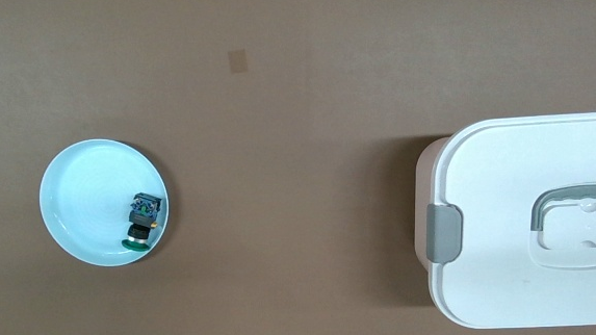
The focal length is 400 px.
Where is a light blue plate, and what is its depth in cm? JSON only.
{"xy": [92, 181], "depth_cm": 58.3}
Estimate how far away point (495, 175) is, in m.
0.42
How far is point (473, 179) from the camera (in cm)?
42.3
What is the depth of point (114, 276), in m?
0.61
